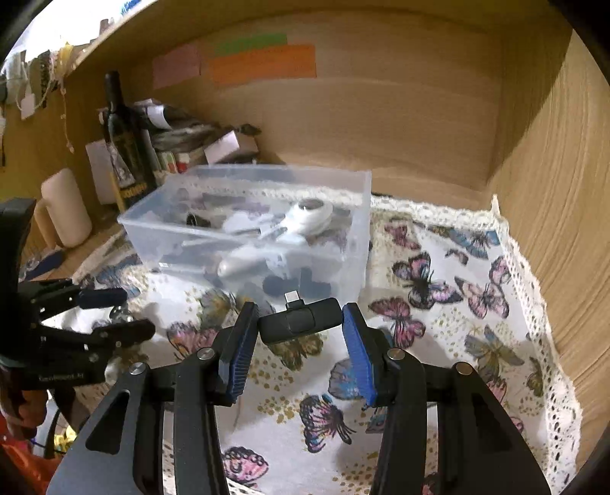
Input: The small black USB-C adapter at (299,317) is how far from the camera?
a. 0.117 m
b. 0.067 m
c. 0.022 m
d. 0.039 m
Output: a
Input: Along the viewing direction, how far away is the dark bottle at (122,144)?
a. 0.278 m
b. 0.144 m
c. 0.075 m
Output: a
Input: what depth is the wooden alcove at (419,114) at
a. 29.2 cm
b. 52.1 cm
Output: a
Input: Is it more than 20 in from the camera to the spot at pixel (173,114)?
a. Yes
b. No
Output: b
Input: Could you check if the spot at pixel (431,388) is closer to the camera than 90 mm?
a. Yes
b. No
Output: a
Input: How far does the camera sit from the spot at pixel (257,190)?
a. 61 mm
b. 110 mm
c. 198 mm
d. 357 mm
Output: d
